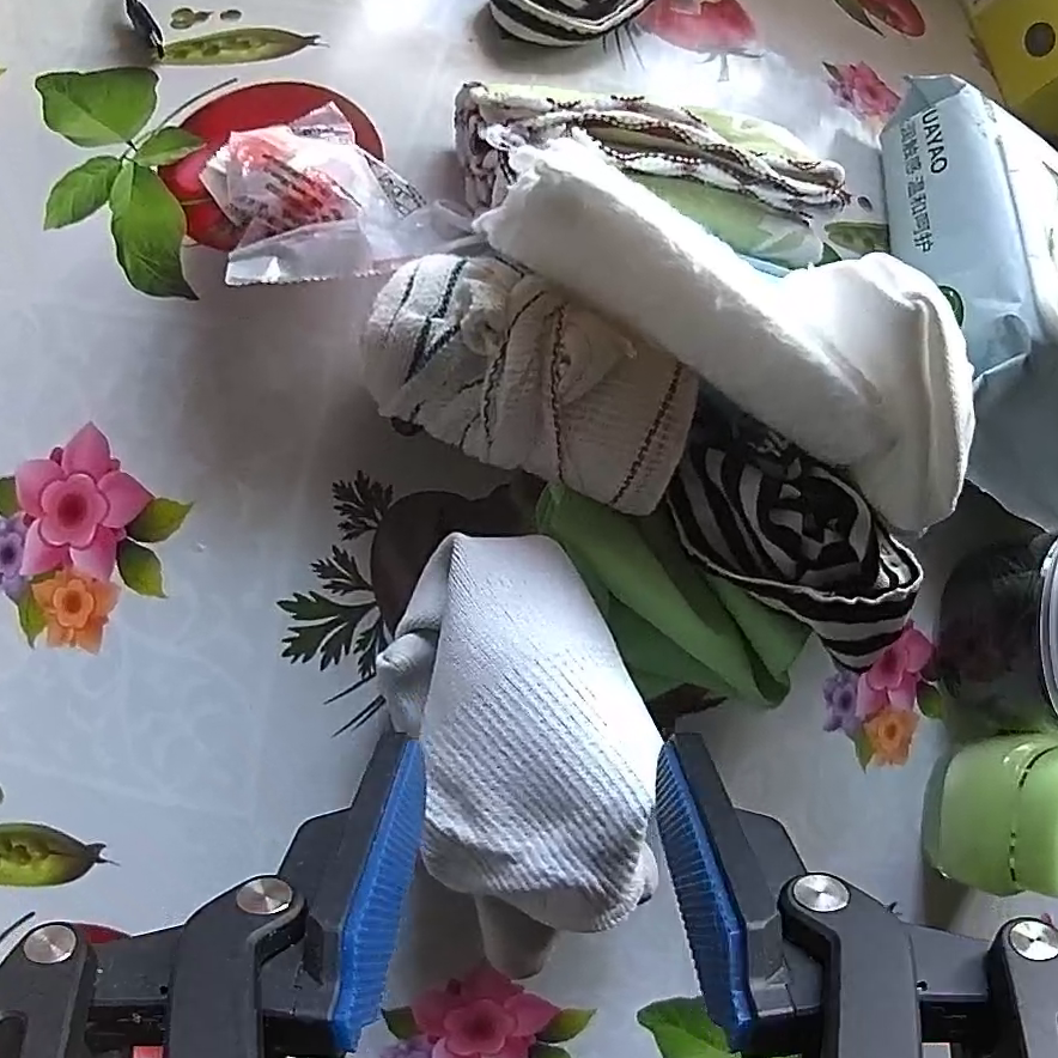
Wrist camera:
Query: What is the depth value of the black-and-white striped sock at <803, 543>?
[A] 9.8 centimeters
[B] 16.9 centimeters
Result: B
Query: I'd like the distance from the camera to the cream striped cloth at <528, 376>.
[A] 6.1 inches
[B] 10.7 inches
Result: A
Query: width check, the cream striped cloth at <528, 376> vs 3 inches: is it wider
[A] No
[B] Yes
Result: A
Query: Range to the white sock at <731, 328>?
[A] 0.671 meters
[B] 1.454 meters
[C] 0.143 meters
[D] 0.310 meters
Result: C
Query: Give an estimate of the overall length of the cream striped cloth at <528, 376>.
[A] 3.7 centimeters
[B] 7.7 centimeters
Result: B
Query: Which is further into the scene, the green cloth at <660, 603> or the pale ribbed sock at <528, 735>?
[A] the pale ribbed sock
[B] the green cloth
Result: B
